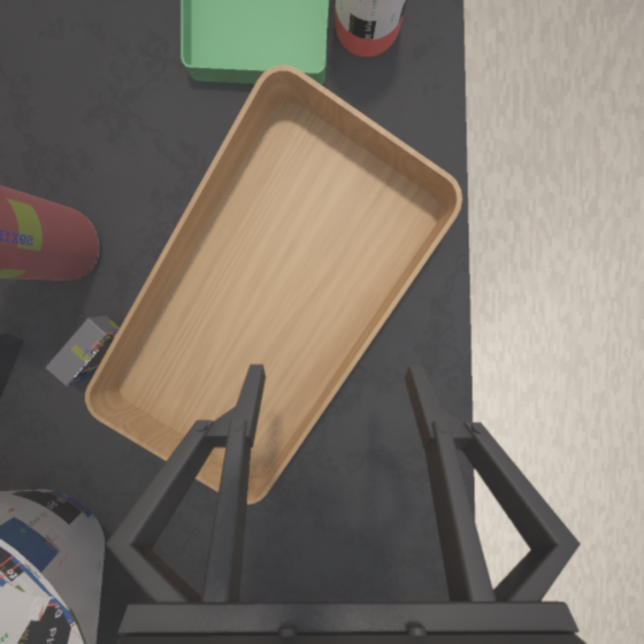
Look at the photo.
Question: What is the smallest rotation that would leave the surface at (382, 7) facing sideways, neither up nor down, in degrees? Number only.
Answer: 0

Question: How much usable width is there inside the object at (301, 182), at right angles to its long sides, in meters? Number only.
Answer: 0.170

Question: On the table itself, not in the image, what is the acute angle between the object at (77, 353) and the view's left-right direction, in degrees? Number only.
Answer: 46

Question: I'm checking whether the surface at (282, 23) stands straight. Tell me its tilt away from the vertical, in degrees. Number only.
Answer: 90

